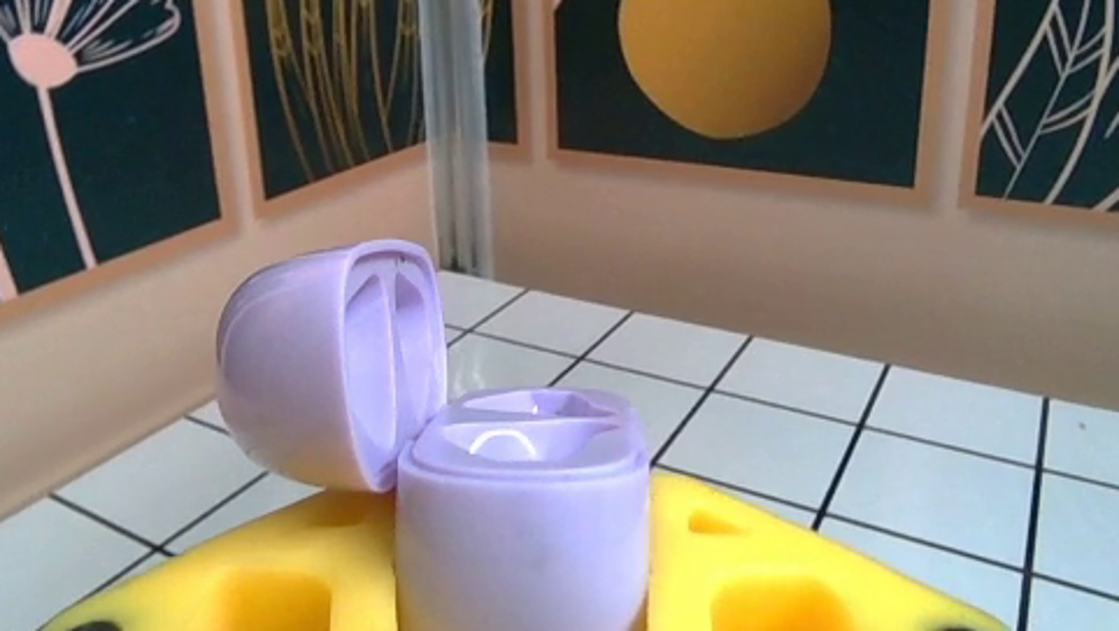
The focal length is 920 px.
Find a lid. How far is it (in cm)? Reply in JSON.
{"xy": [329, 336], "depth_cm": 7.1}
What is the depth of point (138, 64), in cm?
59.9
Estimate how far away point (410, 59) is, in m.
0.841
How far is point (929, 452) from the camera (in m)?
0.550
